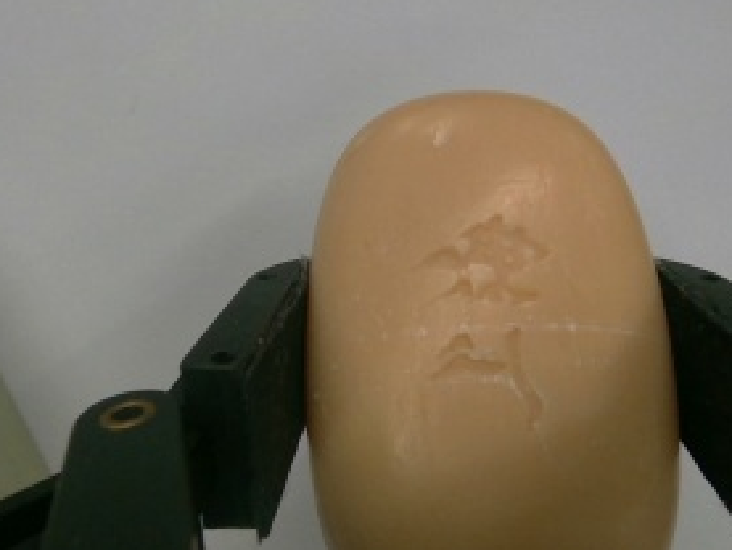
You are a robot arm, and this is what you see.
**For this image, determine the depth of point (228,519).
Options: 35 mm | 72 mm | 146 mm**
72 mm

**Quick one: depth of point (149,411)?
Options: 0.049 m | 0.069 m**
0.069 m

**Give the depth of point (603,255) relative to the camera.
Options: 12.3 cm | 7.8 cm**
7.8 cm

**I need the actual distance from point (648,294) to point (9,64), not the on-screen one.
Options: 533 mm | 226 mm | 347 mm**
226 mm

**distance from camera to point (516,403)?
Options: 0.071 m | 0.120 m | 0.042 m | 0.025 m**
0.071 m

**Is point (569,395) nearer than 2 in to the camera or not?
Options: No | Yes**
No

